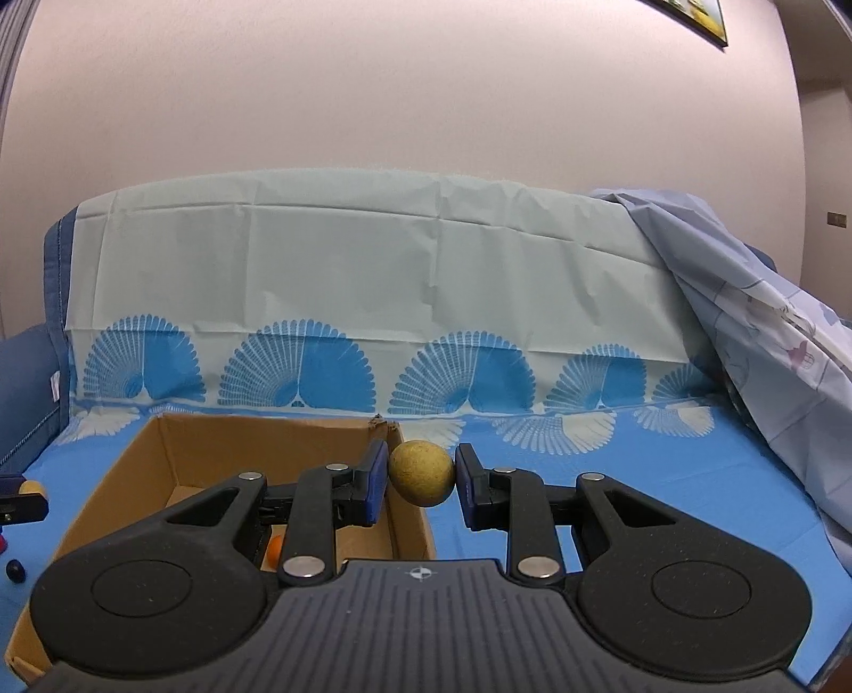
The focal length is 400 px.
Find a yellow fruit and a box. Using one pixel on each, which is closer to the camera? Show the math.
Yellow fruit: pixel (421, 470), depth ≈ 12.7 cm
Box: pixel (179, 456), depth ≈ 40.4 cm
Depths: 12.7 < 40.4
Closer: yellow fruit
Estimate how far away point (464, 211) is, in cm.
67.9
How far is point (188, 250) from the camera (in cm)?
58.8
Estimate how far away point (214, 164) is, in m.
0.691
